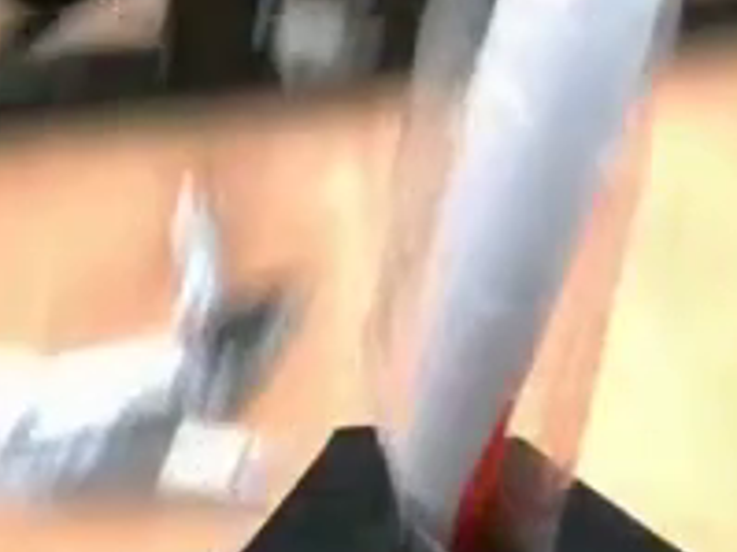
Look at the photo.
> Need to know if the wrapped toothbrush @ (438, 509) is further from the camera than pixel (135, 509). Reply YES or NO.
NO.
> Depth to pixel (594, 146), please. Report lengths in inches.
~3.1 inches.
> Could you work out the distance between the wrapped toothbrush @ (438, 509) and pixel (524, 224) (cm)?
~2.3 centimetres.
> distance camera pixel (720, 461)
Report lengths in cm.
~39.8 centimetres.
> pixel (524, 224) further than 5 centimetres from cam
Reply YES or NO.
YES.
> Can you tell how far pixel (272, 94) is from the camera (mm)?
~614 millimetres.
